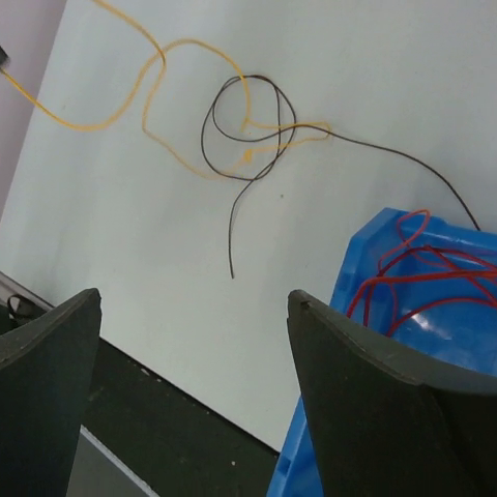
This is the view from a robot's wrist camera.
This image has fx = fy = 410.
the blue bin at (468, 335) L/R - Right
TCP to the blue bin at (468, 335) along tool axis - 0.067 metres
